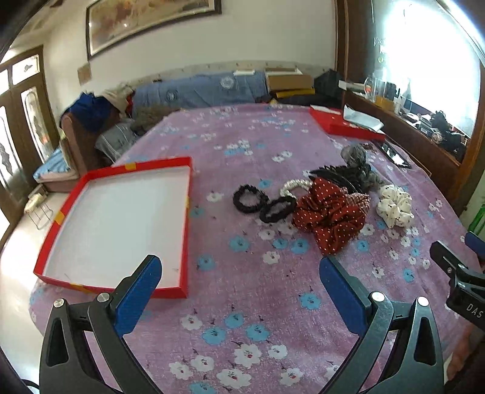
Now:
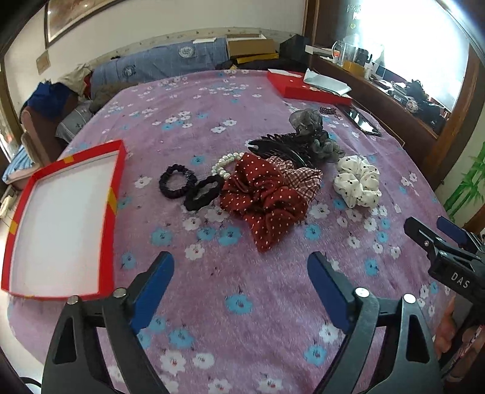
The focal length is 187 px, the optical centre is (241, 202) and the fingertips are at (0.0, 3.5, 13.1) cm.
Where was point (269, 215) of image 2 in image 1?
[337, 226]
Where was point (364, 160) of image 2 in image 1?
[399, 189]
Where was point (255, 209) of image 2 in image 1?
[323, 223]
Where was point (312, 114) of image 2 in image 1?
[358, 149]
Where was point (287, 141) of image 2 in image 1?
[340, 172]
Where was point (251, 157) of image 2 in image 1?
[323, 181]
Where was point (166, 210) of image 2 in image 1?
[241, 222]
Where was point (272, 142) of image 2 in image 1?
[329, 172]
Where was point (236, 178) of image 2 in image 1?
[308, 198]
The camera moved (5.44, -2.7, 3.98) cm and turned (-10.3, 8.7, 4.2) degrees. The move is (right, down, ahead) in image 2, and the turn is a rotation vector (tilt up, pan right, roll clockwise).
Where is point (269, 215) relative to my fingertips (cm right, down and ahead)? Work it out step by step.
Match in image 1: (337, 226)
Lens distortion: too large to triangulate
Estimated depth ≈ 16.8 cm
Right of the camera = (x - centre x) × depth / focal length = (269 - 241) × 16.8 / 187 = 2.5 cm
Down from the camera = (y - centre y) × depth / focal length = (215 - 202) × 16.8 / 187 = 1.2 cm
Offset = (right, down, depth) - fingertips = (2.5, 1.2, 16.8) - (0.0, 3.5, 13.1) = (2.5, -2.3, 3.7) cm
Between the fingers? no
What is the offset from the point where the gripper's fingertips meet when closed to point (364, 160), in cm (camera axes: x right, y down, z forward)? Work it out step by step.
Match in image 1: (399, 189)
Lens distortion: too large to triangulate
Estimated depth ≈ 24.2 cm
Right of the camera ≈ 19.3 cm
Down from the camera ≈ -6.6 cm
Offset = (right, down, depth) - fingertips = (19.3, -6.6, 24.2) - (0.0, 3.5, 13.1) = (19.3, -10.1, 11.1) cm
Between the fingers? no
